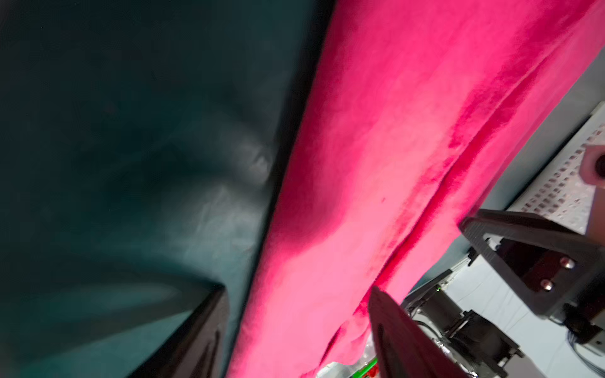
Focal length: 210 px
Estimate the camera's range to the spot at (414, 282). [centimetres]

It's 24.3 centimetres away.

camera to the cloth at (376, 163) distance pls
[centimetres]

9.4 centimetres, roughly.

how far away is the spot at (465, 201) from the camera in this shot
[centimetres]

18.5 centimetres.

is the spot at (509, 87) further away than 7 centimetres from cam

yep

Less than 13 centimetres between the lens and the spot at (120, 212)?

yep

